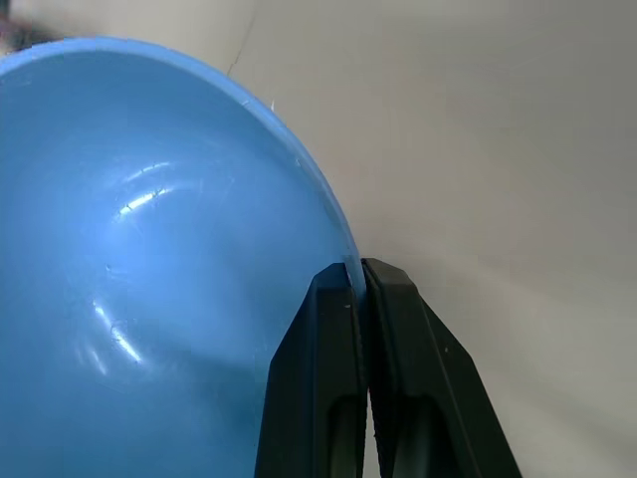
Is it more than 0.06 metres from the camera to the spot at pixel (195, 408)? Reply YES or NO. YES
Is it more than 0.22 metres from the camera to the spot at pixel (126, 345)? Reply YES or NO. NO
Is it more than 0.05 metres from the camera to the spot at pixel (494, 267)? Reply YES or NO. YES
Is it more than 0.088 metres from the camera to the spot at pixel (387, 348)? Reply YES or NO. NO
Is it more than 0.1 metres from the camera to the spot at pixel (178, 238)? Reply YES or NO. YES
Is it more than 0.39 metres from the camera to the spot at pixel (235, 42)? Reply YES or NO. NO
